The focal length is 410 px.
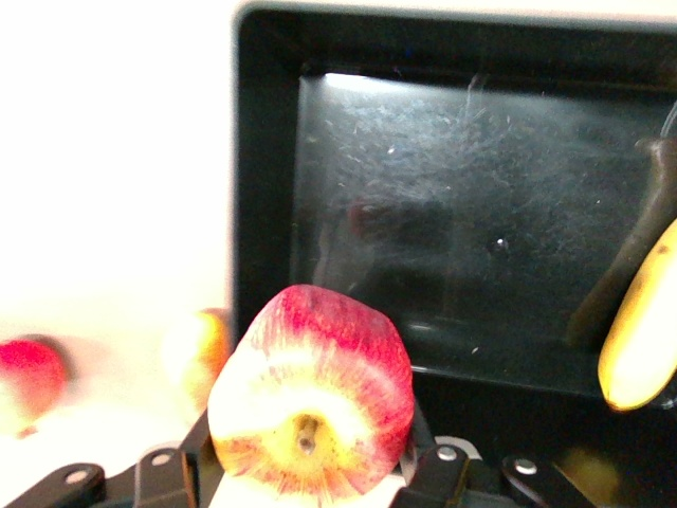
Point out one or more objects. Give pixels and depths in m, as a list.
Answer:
- apple [312, 398]: 0.122 m

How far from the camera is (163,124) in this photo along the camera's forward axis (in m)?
0.30

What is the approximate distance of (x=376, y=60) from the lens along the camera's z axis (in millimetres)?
252

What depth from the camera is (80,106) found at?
300 mm

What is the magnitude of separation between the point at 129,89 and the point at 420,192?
22.0 centimetres

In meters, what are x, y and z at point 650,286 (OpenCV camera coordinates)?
(0.197, 0.018, 0.260)

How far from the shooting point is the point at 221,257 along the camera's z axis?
0.32 metres

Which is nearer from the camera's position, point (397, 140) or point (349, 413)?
point (349, 413)

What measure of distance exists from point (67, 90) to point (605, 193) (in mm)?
384

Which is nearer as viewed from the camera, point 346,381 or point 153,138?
point 346,381

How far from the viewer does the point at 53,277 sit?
1.153ft

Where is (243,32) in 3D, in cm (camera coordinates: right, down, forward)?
(-4.4, -10.2, 18.4)

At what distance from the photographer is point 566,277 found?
288mm

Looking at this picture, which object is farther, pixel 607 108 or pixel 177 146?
pixel 177 146

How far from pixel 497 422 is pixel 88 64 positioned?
38.5 cm

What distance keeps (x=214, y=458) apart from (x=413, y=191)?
208 millimetres

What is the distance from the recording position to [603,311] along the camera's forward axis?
29.2cm

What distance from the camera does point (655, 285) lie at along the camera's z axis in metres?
0.26
